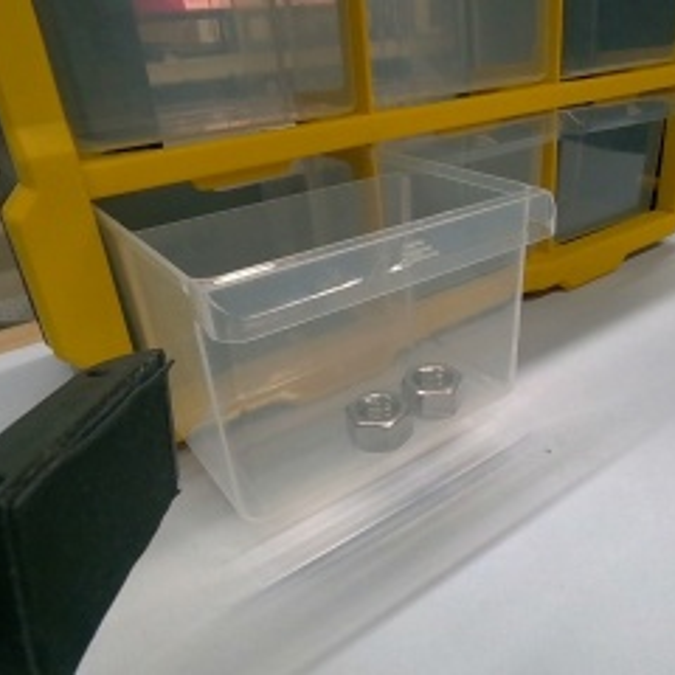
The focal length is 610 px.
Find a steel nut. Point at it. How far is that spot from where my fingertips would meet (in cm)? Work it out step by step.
Where the fingertips would meet: at (435, 378), depth ≈ 11.4 cm
Steel nut: at (381, 420), depth ≈ 21.1 cm
Ahead = object depth - fingertip depth = 21.1 - 11.4 = 9.7 cm
Right of the fingertips ≈ -1.0 cm
Down from the fingertips ≈ 2.1 cm
Total distance = √(ahead² + right² + down²) = √(9.7² + (-1.0)² + 2.1²) = 10.0 cm
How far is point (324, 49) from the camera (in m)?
0.25
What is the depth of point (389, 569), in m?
0.20
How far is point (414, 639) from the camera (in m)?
0.17
